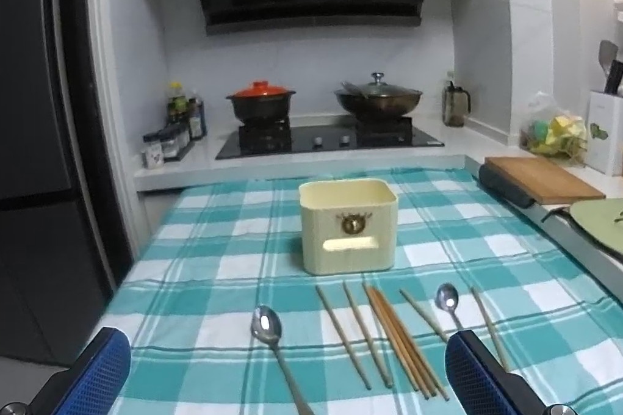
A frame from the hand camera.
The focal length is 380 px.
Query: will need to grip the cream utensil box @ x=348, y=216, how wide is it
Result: Best guess: 15.5 cm.
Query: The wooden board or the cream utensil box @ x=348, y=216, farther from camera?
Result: The wooden board is more distant.
